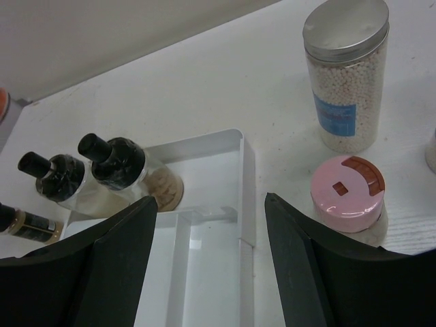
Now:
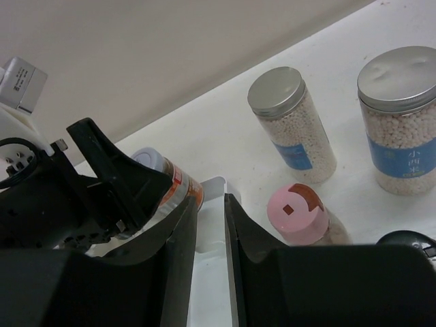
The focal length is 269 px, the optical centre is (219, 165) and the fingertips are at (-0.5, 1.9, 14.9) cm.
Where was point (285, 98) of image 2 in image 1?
[361, 38]
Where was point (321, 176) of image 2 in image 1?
[358, 146]
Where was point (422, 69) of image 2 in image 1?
out of view
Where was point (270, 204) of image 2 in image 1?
[314, 176]
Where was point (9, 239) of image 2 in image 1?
out of view
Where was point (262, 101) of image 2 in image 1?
[325, 38]
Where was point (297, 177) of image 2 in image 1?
[327, 143]
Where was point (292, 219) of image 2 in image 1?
[344, 201]
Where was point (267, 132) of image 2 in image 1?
[313, 83]
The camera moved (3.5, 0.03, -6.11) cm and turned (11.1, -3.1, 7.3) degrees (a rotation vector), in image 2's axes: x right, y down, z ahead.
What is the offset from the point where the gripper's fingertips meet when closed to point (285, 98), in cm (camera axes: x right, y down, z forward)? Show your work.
In image 1: (361, 38)
Lens distortion: small
Without the rotation = (361, 38) rotated by (-11.1, 3.1, -7.3) degrees = (355, 78)
Shift in x = 355 - 285 = 70 px
Pixels from centre = 355 - 219 = 136 px
Depth = (focal length × move right - pixels from centre × move ahead) / shift = (269 × 3.5 - 136 × (-6.11)) / 70 = (941.5 - (-830.96)) / 70 = 1772.46 / 70 = 25.3 cm
Right of the camera = (x - centre x) × depth / focal length = (285 - 219) × 25.3 / 269 = 6.2 cm
Down from the camera = (y - centre y) × depth / focal length = (98 - 165) × 25.3 / 269 = -6.3 cm
From the fingertips = (right, down, depth) - fingertips = (6.2, -6.3, 25.3) - (-0.5, 1.9, 14.9) = (6.7, -8.2, 10.4) cm
Between the fingers? no
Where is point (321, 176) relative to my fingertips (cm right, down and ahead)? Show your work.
In image 1: (358, 146)
Lens distortion: small
Without the rotation = (358, 146) rotated by (-11.1, 3.1, -7.3) degrees = (376, 179)
Shift in x = 376 - 321 = 55 px
Pixels from centre = 376 - 219 = 157 px
Depth = (focal length × move right - pixels from centre × move ahead) / shift = (269 × 3.5 - 157 × (-6.11)) / 55 = (941.5 - (-959.27)) / 55 = 1900.77 / 55 = 34.6 cm
Right of the camera = (x - centre x) × depth / focal length = (321 - 219) × 34.6 / 269 = 13.1 cm
Down from the camera = (y - centre y) × depth / focal length = (176 - 165) × 34.6 / 269 = 1.4 cm
From the fingertips = (right, down, depth) - fingertips = (13.1, 1.4, 34.6) - (-0.5, 1.9, 14.9) = (13.6, -0.5, 19.7) cm
Between the fingers? no
